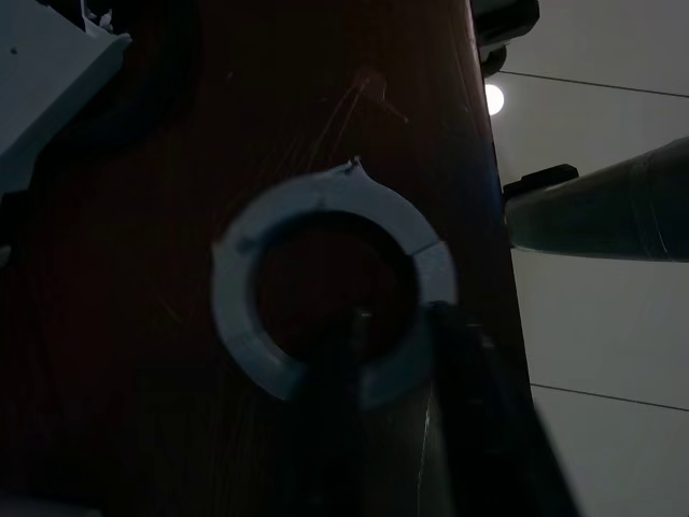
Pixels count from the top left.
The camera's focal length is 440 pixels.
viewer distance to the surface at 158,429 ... 12.3 centimeters
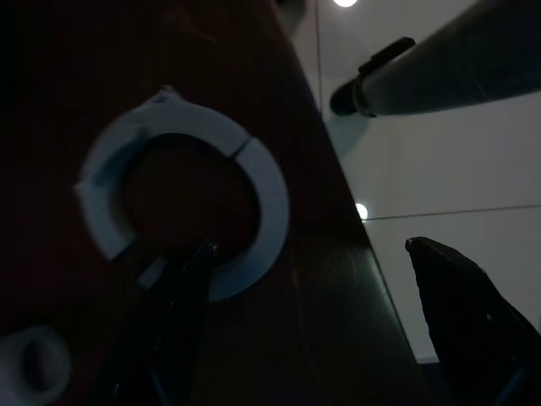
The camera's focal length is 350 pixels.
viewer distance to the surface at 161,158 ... 11.6 centimeters
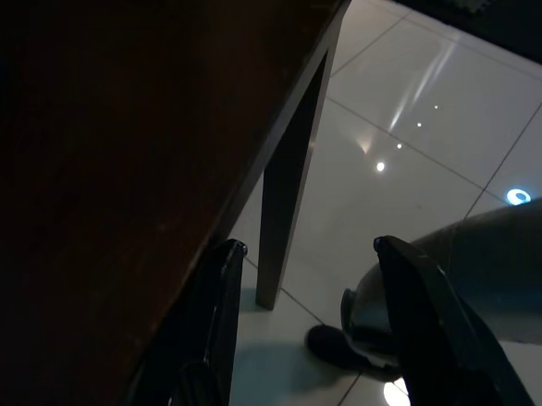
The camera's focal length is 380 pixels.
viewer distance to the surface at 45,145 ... 11.1 centimeters
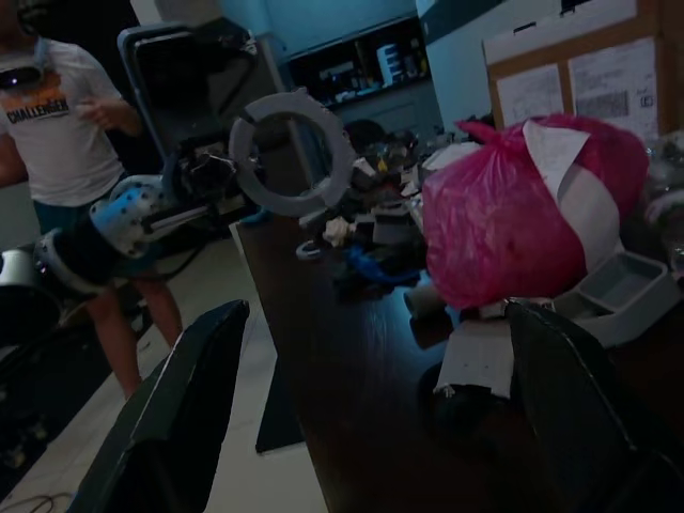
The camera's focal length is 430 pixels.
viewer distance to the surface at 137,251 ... 36.6 centimeters
